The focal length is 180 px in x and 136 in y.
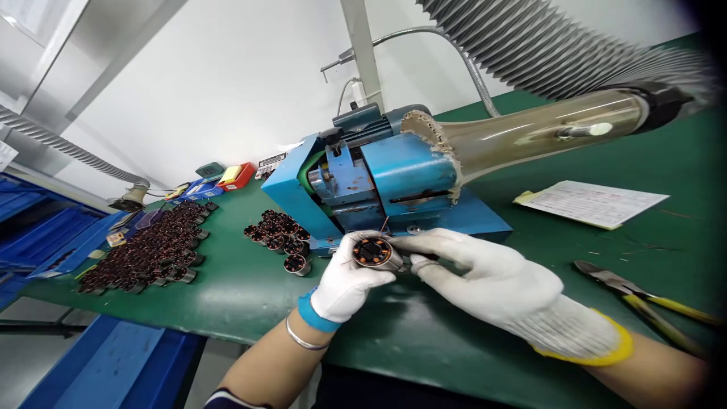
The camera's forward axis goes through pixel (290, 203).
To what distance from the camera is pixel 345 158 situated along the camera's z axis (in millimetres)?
289

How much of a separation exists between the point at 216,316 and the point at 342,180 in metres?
0.430

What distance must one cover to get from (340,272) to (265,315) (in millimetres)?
233

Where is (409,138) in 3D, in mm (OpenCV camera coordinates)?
(164, -120, 248)

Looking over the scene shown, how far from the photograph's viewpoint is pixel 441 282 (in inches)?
6.32

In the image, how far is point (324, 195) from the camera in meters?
0.235

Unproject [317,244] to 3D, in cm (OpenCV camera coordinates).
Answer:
(4.8, 9.9, 32.8)

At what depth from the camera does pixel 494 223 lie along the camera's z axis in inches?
9.25

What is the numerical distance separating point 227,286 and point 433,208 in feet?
1.508

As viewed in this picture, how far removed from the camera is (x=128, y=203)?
3.200ft

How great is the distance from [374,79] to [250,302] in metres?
0.790

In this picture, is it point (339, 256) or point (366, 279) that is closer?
point (366, 279)

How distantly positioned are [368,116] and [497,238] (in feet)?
1.142

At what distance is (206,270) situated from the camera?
50.0 cm

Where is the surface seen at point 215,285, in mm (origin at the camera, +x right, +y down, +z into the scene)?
(-188, 267, 442)

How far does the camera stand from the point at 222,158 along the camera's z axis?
949 mm

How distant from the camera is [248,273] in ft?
1.408

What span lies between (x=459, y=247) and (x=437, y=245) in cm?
1.5

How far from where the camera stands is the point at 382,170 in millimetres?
209
